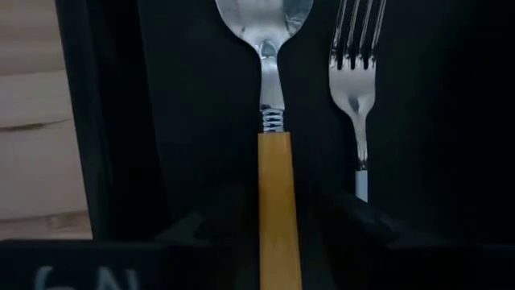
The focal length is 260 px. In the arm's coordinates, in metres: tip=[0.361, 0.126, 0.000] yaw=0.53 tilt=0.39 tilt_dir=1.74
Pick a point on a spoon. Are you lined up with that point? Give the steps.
Spoon: at (277, 185)
Spot straight below the gripper: (283, 193)
Gap right in the picture ≈ -0.003 m
Gap up in the picture ≈ 0.004 m
Picture right, in the arm's axes = (cos(yaw), sin(yaw)) = (cos(0.53), sin(0.53)) = (0.863, 0.506)
Picture up, in the arm's axes = (-sin(yaw), cos(yaw)) = (-0.506, 0.863)
Move = gap right × picture right + gap up × picture up = -0.003 × (0.863, 0.506) + 0.004 × (-0.506, 0.863) = (-0.005, 0.002) m
Goal = tip + move = (0.361, 0.126) + (-0.005, 0.002) = (0.356, 0.128) m
Distance to move = √((-0.005)² + 0.002²) = 0.005 m
Lined up (within 0.02 m)? 0.005 < 0.02, so yes
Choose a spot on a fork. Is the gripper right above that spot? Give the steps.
Fork: at (359, 96)
Spot straight below the gripper: (283, 193)
Gap right in the picture ≈ 0.036 m
Gap up in the picture ≈ 0.042 m
Picture right, in the arm's axes = (cos(yaw), sin(yaw)) = (cos(0.53), sin(0.53)) = (0.863, 0.506)
Picture up, in the arm's axes = (-sin(yaw), cos(yaw)) = (-0.506, 0.863)
Move = gap right × picture right + gap up × picture up = 0.036 × (0.863, 0.506) + 0.042 × (-0.506, 0.863) = (0.010, 0.054) m
Goal = tip + move = (0.361, 0.126) + (0.010, 0.054) = (0.371, 0.180) m
Distance to move = √(0.010² + 0.054²) = 0.055 m
Lined up (within 0.02 m)? 0.055 ≥ 0.02, so no
